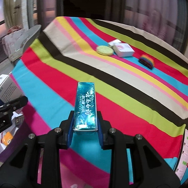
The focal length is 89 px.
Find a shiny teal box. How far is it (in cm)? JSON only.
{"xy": [86, 105], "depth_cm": 10.7}
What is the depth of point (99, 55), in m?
0.353
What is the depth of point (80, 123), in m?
0.092
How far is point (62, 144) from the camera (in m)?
0.062
